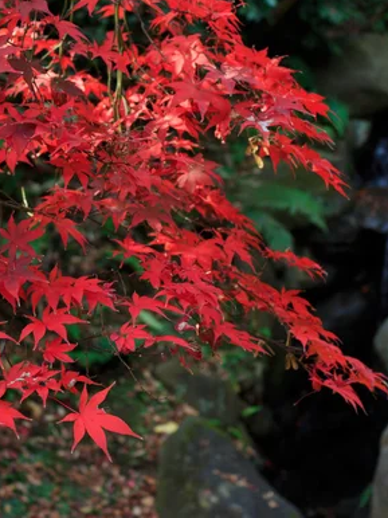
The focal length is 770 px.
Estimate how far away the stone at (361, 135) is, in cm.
793.0
